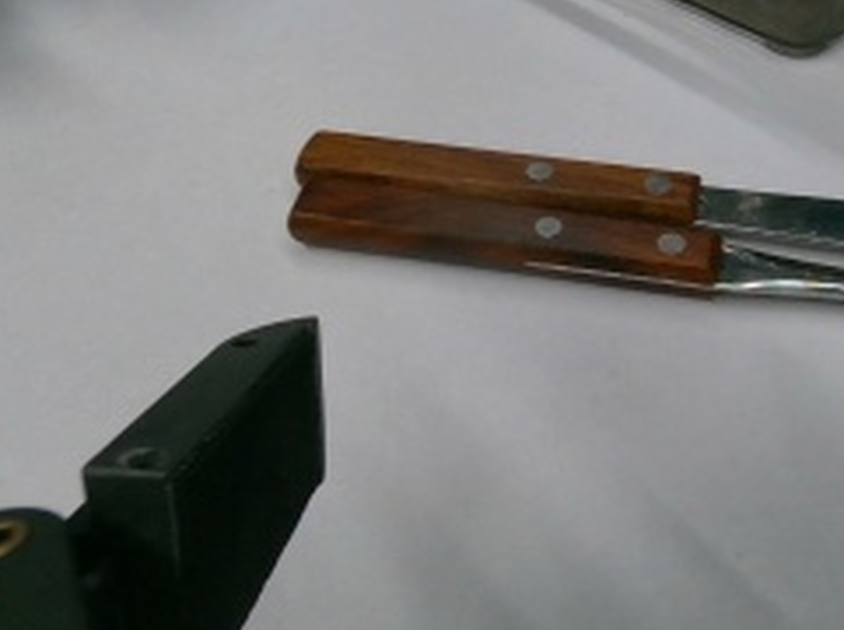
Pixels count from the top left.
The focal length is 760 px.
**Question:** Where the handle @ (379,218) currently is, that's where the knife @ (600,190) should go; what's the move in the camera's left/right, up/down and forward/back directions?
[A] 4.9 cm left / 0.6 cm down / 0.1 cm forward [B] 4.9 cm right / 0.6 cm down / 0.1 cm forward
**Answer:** A

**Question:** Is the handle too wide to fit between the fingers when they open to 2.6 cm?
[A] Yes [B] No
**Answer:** B

